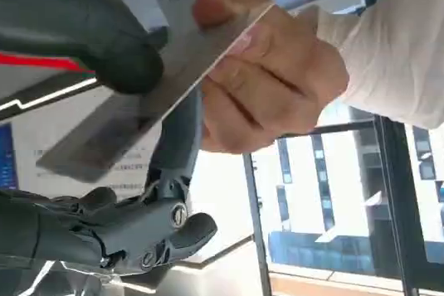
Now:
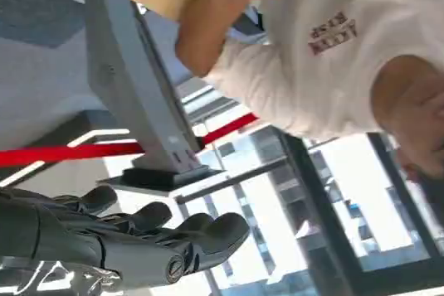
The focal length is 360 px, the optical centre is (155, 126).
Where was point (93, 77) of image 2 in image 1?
out of view
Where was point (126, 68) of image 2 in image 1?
out of view
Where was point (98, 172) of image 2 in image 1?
hidden
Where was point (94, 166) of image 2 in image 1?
hidden
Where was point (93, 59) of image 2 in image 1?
out of view
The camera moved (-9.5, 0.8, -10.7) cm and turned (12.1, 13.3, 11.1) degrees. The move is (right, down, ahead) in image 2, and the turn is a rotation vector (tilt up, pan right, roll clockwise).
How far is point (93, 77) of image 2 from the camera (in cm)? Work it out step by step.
Match in image 1: out of view, so can't triangulate
Depth ≈ 142.9 cm
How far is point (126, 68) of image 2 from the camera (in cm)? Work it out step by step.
Match in image 1: out of view, so can't triangulate
Depth ≈ 131.9 cm
